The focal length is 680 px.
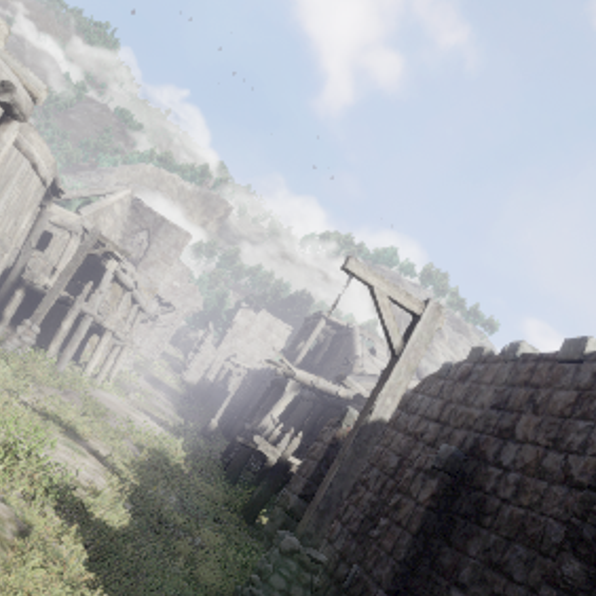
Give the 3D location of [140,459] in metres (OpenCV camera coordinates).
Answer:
(-3.35, 3.34, 14.11)

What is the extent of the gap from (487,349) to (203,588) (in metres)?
6.37

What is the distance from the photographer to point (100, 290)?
90.0 ft

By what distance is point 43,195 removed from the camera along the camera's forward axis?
21129mm

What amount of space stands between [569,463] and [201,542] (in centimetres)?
594

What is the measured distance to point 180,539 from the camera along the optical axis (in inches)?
394

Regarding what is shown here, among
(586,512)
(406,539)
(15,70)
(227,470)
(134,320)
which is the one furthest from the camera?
(134,320)

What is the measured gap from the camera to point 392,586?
1009 centimetres

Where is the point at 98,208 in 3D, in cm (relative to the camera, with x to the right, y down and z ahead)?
(-905, -407, 2941)

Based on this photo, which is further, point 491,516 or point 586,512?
point 491,516

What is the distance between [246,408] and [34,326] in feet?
109

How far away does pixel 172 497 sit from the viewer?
1329cm

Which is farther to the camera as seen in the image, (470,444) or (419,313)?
(470,444)

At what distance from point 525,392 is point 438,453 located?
1.64m

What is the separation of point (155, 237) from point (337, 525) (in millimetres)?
37940

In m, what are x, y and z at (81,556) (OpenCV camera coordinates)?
(-2.21, 2.59, 6.81)

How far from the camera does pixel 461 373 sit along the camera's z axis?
12525 millimetres

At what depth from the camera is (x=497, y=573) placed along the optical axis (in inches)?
342

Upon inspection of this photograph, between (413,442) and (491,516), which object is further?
(413,442)

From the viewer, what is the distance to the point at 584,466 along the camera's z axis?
8.30 metres

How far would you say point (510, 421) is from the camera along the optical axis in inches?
400

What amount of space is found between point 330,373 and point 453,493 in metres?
33.0

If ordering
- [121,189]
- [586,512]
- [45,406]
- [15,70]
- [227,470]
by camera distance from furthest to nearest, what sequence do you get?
[121,189] → [227,470] → [45,406] → [15,70] → [586,512]
